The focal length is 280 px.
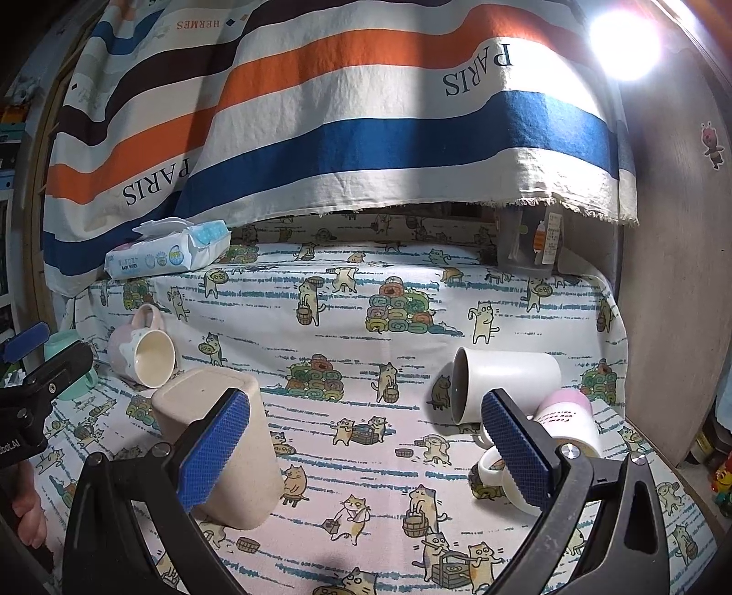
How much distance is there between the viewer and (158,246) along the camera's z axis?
0.295 metres

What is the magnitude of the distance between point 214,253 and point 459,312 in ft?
1.116

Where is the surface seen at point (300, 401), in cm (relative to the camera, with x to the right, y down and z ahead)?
(-7.8, 10.9, 31.2)

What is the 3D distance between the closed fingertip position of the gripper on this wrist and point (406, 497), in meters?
0.124

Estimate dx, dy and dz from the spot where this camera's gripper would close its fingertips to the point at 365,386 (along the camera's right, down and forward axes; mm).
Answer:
(-2, 56, 199)

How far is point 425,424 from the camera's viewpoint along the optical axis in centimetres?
27.1

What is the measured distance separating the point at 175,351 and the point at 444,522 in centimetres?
40.5

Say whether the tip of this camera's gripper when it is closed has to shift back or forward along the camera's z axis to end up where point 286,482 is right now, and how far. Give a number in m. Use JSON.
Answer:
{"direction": "forward", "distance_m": 0.063}

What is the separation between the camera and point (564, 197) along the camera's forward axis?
0.640ft

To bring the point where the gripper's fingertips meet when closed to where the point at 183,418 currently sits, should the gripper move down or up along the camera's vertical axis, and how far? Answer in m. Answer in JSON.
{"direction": "down", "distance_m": 0.022}

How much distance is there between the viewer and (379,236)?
1.428ft

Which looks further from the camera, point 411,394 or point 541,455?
point 411,394

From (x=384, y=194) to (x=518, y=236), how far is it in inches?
6.34

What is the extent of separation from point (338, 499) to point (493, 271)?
0.904 ft

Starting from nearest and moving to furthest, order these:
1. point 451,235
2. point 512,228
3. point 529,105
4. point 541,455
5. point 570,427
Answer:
point 541,455 → point 570,427 → point 529,105 → point 512,228 → point 451,235

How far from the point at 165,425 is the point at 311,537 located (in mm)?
120

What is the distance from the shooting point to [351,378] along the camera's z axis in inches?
13.05

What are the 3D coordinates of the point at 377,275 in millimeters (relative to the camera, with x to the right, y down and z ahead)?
(12, -35, 295)

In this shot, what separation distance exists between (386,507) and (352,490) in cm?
3.2

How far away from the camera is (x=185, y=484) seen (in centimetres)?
5.5

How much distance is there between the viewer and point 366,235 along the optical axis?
0.436 meters

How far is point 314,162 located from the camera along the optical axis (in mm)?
295

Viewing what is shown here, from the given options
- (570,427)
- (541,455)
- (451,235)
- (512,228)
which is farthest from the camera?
(451,235)

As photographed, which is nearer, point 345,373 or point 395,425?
point 395,425

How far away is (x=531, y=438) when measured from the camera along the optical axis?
7.0cm

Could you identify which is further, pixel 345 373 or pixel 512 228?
pixel 345 373

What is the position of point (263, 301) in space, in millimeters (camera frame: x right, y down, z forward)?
(-120, -9, 311)
